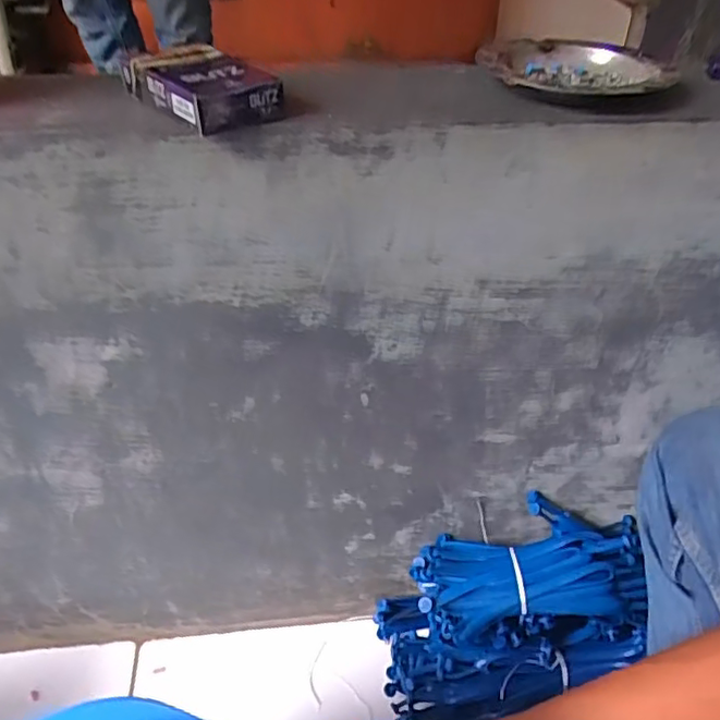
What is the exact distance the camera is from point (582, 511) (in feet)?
1.917

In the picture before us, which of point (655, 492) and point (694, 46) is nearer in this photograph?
point (655, 492)

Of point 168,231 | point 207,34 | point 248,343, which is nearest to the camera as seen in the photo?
point 168,231

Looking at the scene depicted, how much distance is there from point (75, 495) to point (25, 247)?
22.9 centimetres

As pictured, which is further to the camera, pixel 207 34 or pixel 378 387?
pixel 207 34

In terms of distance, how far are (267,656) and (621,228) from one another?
53.8cm

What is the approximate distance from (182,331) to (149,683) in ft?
1.341

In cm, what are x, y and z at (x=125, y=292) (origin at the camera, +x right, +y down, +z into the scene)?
(-14.8, -4.2, 39.7)

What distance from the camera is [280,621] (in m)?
0.656

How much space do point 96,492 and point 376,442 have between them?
235 mm

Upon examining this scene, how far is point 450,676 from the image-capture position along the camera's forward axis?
0.535m

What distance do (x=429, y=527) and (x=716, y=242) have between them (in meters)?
0.338

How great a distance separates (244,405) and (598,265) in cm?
27.0

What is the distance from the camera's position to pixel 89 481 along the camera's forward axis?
1.656ft

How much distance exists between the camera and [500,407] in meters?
0.491

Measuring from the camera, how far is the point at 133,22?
1312mm

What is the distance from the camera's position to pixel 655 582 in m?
0.473

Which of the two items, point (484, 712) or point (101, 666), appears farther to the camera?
point (101, 666)

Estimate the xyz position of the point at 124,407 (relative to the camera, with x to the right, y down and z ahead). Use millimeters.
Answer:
(-172, 36, 458)

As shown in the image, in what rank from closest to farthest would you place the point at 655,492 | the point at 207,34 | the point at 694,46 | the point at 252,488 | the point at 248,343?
the point at 248,343 < the point at 655,492 < the point at 252,488 < the point at 694,46 < the point at 207,34

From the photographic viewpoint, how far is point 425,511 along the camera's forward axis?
567 mm

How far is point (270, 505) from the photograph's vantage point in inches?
21.43

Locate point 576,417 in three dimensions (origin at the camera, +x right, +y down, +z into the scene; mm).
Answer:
(179, 48, 507)
